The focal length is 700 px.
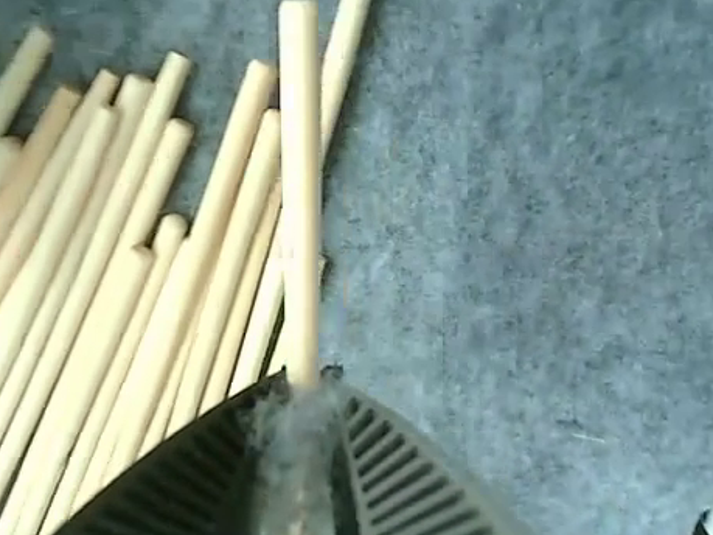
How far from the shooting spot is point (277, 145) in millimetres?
149

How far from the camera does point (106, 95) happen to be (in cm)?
14.7

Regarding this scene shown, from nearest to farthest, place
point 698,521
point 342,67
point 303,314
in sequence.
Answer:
1. point 303,314
2. point 342,67
3. point 698,521

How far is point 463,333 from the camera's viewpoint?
169 mm

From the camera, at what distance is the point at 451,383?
174 mm

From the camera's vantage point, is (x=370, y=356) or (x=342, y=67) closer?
(x=342, y=67)

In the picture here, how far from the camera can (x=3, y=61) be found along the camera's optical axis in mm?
147

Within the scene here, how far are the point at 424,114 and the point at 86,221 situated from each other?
7.9 centimetres

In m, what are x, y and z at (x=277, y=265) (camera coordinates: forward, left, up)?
(0.161, 0.018, 0.001)

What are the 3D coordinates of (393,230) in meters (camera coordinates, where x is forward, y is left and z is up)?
(0.160, -0.008, 0.008)

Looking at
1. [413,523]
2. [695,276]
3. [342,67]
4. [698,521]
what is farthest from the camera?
[698,521]

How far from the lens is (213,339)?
0.167 m

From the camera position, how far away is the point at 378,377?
0.575ft

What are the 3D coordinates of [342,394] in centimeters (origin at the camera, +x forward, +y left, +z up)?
(12.2, 0.2, -2.2)

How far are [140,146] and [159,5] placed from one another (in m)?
0.029

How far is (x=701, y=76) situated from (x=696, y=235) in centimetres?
3.4

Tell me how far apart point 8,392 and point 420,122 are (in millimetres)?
124

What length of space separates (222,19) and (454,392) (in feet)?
0.333

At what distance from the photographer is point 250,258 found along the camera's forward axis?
0.160 meters

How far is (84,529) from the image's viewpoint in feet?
0.287

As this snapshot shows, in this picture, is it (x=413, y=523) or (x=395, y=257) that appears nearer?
(x=413, y=523)

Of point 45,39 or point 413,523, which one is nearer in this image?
point 413,523

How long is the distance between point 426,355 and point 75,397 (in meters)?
0.090
